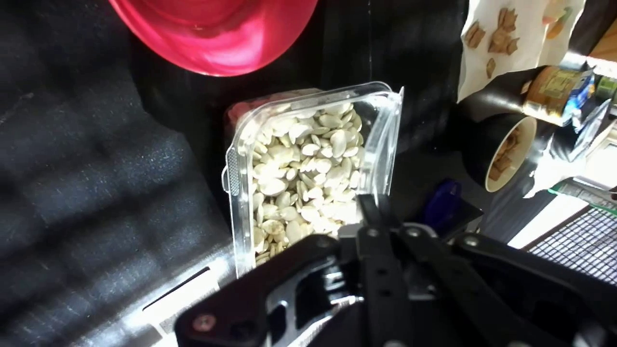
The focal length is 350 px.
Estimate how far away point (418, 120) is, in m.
0.424
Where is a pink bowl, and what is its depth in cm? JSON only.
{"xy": [221, 37], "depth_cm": 22.2}
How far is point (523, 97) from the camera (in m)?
0.584
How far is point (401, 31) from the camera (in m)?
0.335
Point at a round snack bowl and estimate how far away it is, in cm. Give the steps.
Pixel: (489, 134)
Opposite edges: (473, 179), (518, 114)
Size in pixels = √((518 − 473)² + (179 − 114)²) = 79 px
Real size ≈ 10.1 cm
Depth = focal length × real size / size in pixels = 350 × 10.1 / 79 = 44.7 cm
